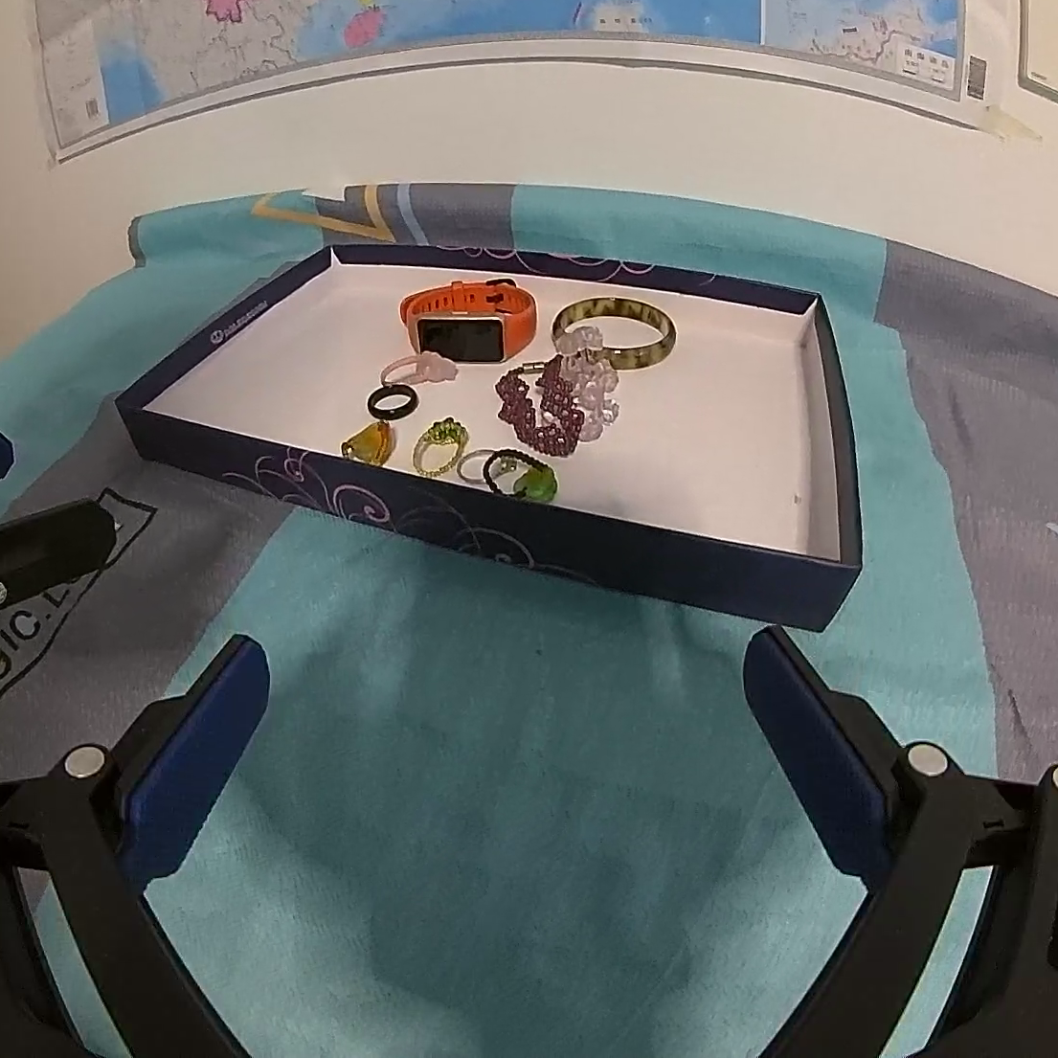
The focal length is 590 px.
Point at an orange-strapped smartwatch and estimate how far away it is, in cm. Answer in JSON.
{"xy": [464, 321], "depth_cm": 26.3}
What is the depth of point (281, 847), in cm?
12.1
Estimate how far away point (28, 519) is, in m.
0.102
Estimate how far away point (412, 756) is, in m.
0.141
